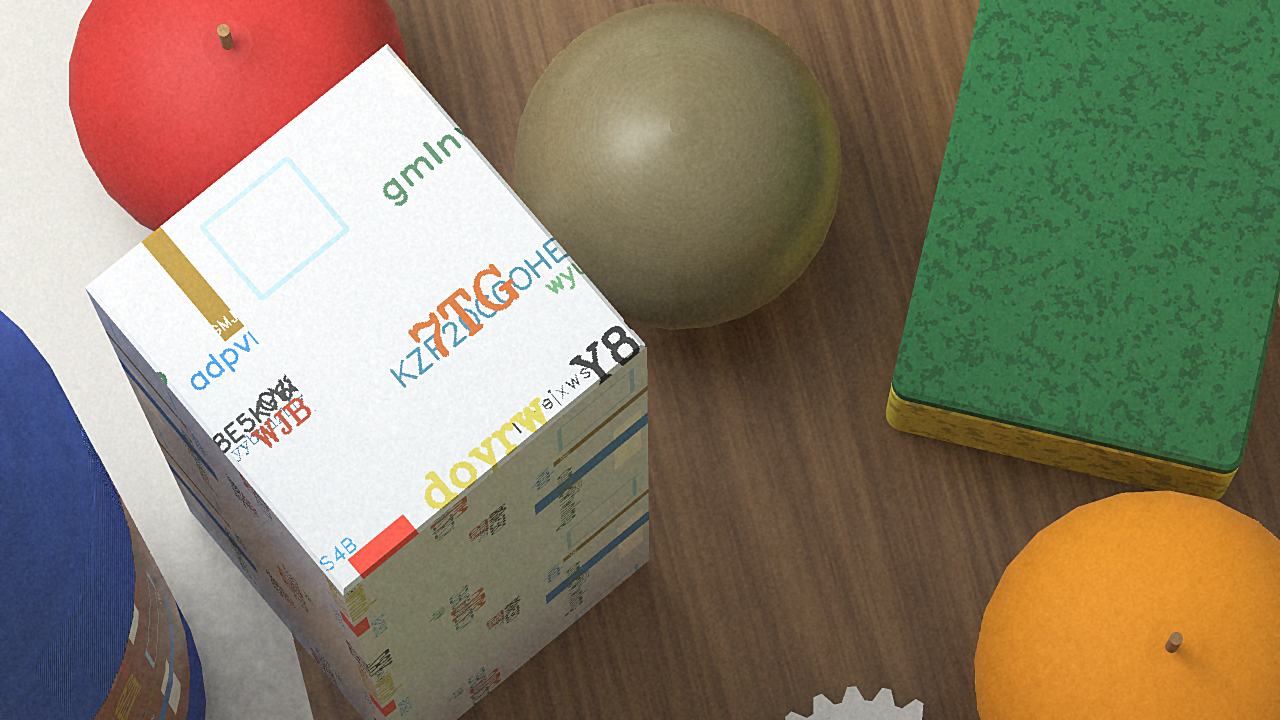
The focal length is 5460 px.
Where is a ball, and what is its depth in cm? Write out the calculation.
Location: (681, 162)
Edge pixels: (580, 34), (792, 281)
Apparent size = √((792 - 580)² + (281 - 34)²) = 326 px
Actual size ≈ 6.6 cm
Depth = focal length × actual size / apparent size = 5460 × 6.6 / 326 = 110.5 cm
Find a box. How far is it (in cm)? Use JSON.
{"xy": [390, 398], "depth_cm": 91.6}
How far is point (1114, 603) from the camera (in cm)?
105.9
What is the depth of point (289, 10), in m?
1.087
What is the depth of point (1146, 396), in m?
1.095
